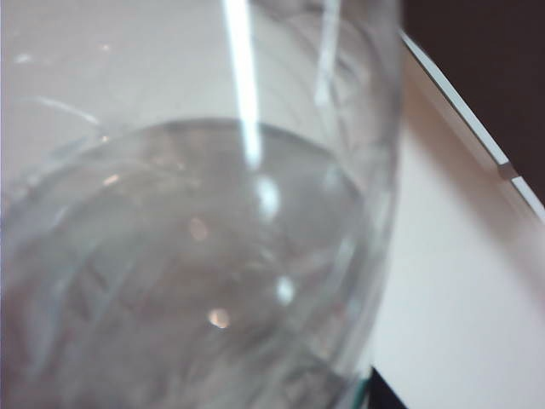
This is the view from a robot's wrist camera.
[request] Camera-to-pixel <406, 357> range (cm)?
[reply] Roughly 35.9cm.
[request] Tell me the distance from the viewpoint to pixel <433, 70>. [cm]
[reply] Roughly 51.8cm.
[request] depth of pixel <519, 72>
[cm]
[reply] About 42.1cm from the camera.
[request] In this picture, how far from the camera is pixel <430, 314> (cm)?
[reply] About 38.8cm.
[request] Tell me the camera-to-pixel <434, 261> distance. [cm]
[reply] 41.3cm, roughly.
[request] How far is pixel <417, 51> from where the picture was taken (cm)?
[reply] Somewhere near 51.3cm.
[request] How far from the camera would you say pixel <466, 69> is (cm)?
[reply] I'd say 45.8cm.
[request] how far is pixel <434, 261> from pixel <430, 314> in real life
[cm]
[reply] I'd say 5.8cm.
